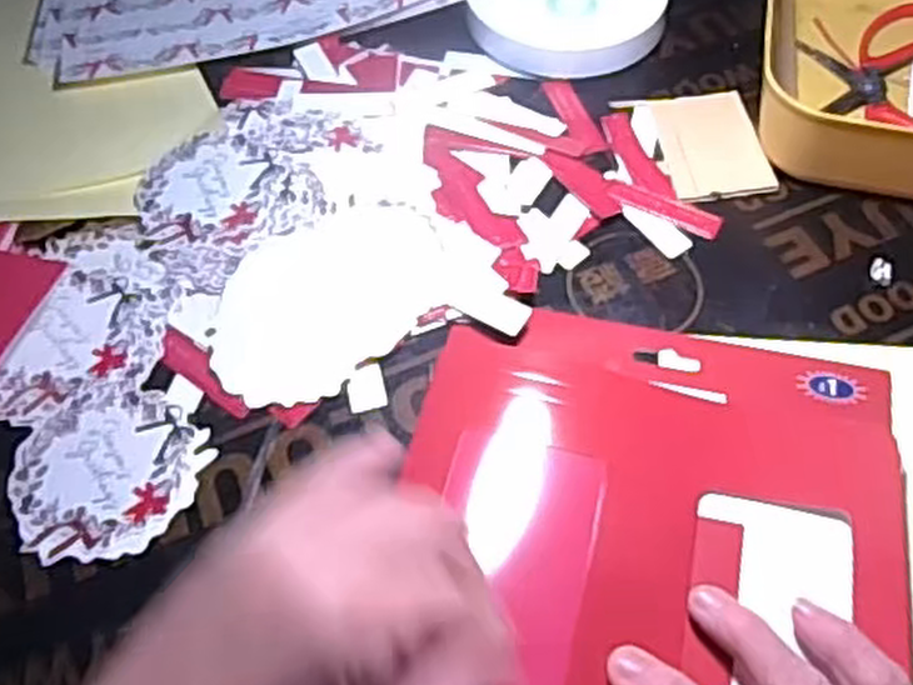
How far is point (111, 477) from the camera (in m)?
0.375
